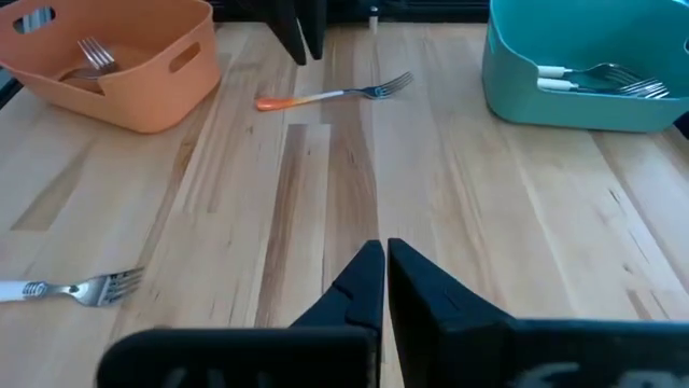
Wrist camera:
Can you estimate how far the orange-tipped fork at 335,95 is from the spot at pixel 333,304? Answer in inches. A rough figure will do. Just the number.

14

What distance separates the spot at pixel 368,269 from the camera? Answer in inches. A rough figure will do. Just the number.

3

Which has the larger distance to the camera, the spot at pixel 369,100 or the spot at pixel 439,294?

spot at pixel 369,100

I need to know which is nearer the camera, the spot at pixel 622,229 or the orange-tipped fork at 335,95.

spot at pixel 622,229

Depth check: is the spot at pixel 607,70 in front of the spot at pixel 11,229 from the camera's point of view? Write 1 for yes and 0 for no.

0

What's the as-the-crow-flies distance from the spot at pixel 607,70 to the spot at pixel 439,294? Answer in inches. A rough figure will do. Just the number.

18

